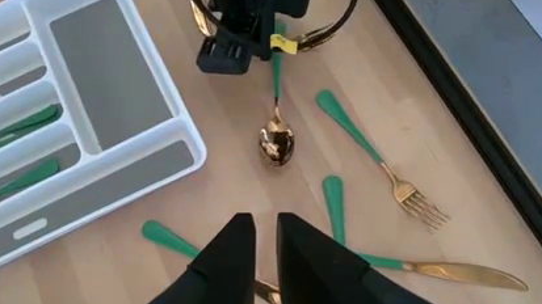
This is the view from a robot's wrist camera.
Q1. Under 300 millimeters from my fingertips to the knife seen at (453, 273)?
A1. no

Q2. How far forward, along the gripper's axis, is the spoon seen at (276, 138) from the tips of the jaws?
A2. Roughly 390 millimeters.

Q3. In which lateral direction, left or right, does the spoon seen at (276, 138) sit relative to the gripper?
A3. Hmm, right.

Q4. how far left or right do the fingers have to go to be in line with the fork seen at (394, 178)
A4. 179 millimeters to the right to line up with the fork seen at (394, 178).

Q5. fingertips to the fork seen at (394, 178), forward component along the tool axis only?
A5. 356 millimeters.

